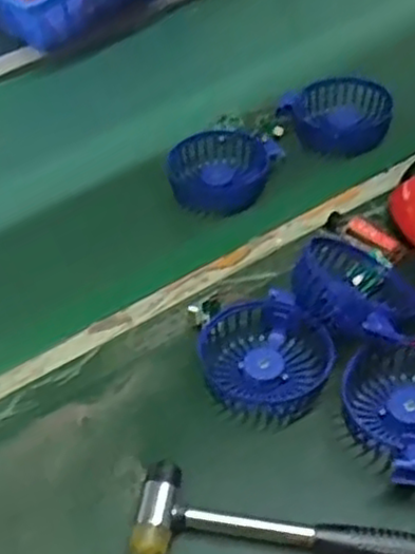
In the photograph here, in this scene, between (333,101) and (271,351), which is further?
(333,101)

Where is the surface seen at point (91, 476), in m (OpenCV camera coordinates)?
(-0.077, 0.132, 0.457)

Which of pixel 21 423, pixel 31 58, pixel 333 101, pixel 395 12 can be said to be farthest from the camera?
pixel 395 12

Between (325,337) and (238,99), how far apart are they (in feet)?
2.14

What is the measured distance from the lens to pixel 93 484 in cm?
45.3

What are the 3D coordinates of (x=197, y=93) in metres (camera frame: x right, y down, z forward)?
(-0.016, -0.247, 1.045)

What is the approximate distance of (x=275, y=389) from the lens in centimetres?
50.1

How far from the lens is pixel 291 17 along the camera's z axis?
1.10 metres

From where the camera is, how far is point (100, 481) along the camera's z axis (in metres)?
0.46

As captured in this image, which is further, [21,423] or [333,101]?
[333,101]

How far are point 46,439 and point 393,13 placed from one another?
36.56 inches

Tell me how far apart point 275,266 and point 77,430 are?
217 millimetres

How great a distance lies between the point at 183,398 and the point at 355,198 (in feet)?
0.82

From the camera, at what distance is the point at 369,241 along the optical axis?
59.1cm

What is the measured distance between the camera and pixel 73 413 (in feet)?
1.60

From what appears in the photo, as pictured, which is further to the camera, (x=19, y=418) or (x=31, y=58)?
(x=31, y=58)

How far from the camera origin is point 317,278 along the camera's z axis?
496 mm

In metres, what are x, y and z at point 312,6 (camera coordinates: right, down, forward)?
(0.145, -0.378, 1.125)

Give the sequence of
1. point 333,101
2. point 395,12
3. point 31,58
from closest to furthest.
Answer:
point 333,101
point 31,58
point 395,12

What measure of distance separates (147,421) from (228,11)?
69.6 cm

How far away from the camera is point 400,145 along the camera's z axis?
1.16 meters

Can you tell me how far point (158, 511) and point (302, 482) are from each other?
9.9cm

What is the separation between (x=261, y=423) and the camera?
488mm
